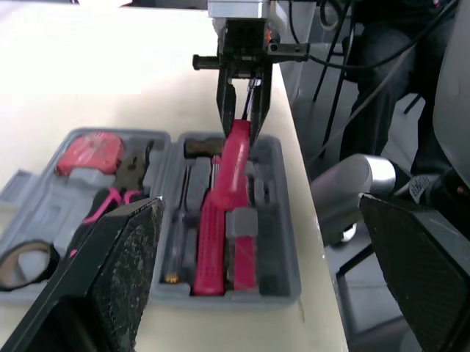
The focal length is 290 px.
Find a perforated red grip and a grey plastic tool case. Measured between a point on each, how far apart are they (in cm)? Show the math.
Perforated red grip: pixel (236, 153), depth ≈ 23.9 cm
Grey plastic tool case: pixel (54, 203), depth ≈ 26.8 cm
Difference in the image plane ≈ 17.5 cm
Depth difference = 26.8 - 23.9 = 2.9 cm
Total distance = √(difference in the image plane² + depth difference²) = √(17.5² + 2.9²) = 17.7 cm
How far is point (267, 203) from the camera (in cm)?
27.8
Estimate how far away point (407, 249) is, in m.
0.076
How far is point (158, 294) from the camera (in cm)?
21.3
